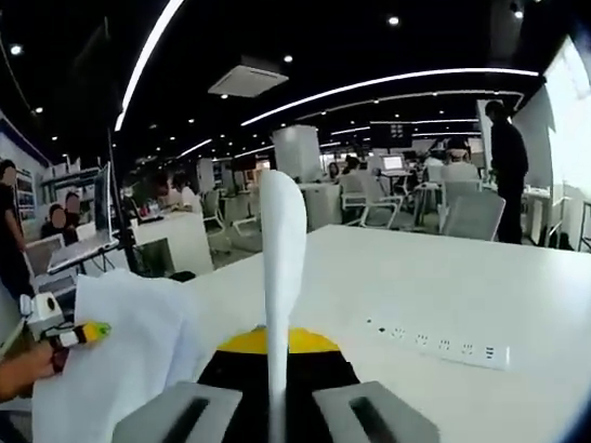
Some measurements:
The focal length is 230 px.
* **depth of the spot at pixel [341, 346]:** 0.313 meters.
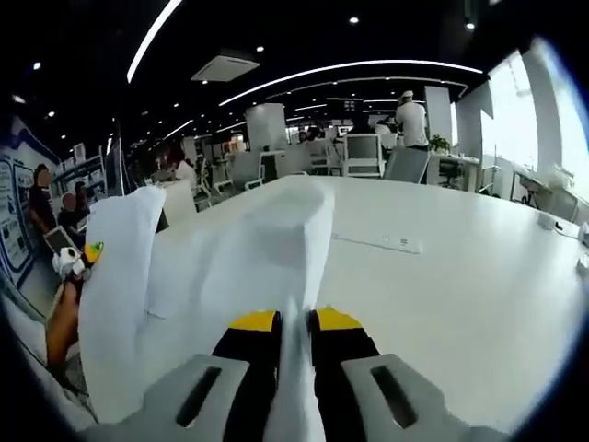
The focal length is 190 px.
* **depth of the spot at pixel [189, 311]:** 0.251 meters.
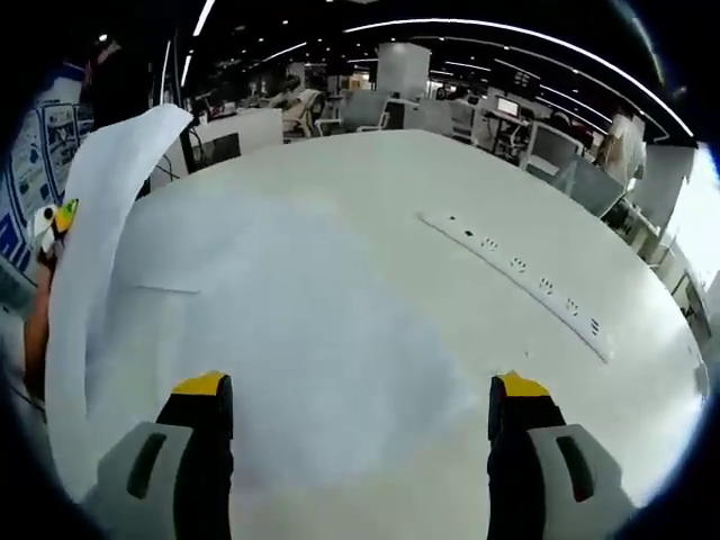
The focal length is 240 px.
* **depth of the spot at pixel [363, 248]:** 0.235 meters.
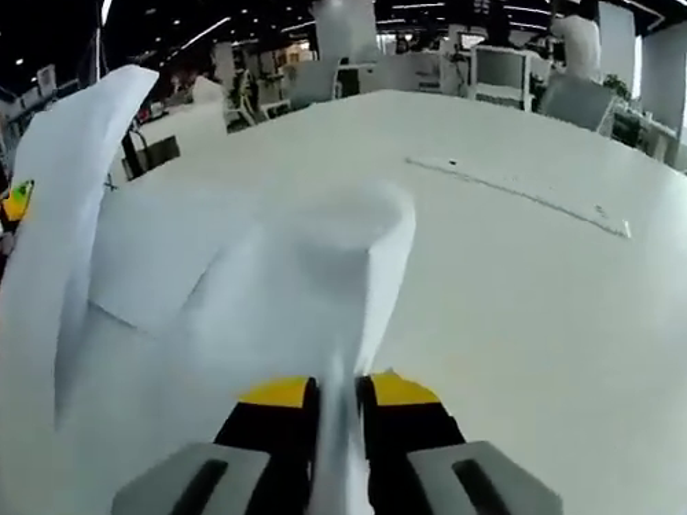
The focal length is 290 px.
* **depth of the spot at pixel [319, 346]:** 0.129 meters.
